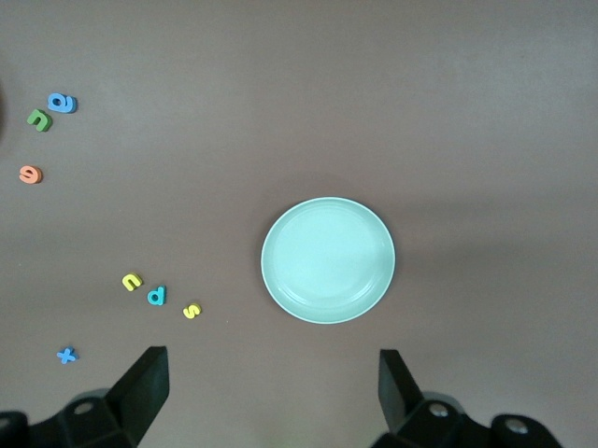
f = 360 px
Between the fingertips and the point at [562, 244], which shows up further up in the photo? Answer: The point at [562, 244] is further up in the photo.
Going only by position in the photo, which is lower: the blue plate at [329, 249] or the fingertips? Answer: The fingertips are lower in the photo.
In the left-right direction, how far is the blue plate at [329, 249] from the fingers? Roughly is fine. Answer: The side-to-side move that centers the gripper on the blue plate at [329, 249] is 6 cm to the right.
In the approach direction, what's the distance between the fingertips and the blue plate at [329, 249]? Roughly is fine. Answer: To be level with the blue plate at [329, 249], the gripper must still advance 39 cm.
